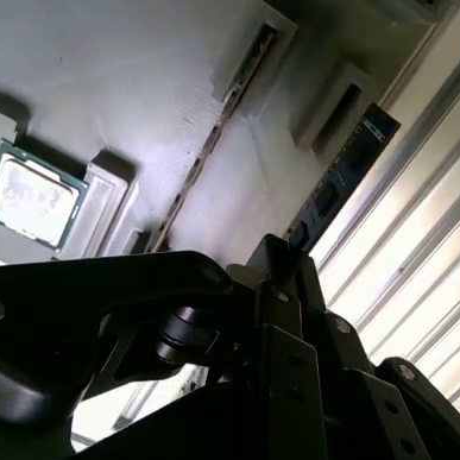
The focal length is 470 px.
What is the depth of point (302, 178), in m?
0.207
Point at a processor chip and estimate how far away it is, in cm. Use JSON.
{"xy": [30, 196], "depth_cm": 19.7}
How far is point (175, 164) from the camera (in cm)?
20.3
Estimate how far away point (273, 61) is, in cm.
17.3
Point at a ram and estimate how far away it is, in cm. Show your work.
Pixel: (344, 167)
Edges: (295, 244), (385, 114)
Size in the image = √((385 − 295)² + (244 − 114)²) = 158 px
Actual size ≈ 4.7 cm
Depth = focal length × actual size ÷ size in the image = 470 × 4.7 ÷ 158 = 14.0 cm
